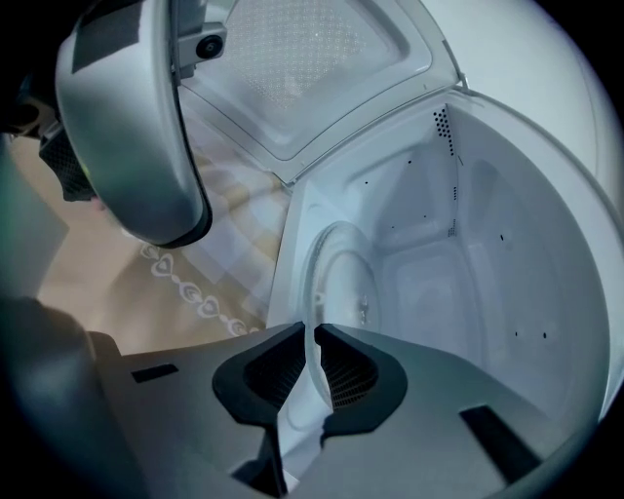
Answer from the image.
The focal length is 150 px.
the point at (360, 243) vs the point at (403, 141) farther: The point at (360, 243).
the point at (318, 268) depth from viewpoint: 15.4 cm.
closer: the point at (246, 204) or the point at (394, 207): The point at (246, 204).
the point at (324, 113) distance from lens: 11.4 cm.
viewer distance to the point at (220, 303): 11.4 cm.
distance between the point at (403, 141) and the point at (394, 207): 12.7 cm.
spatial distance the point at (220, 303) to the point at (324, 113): 20.3 cm.
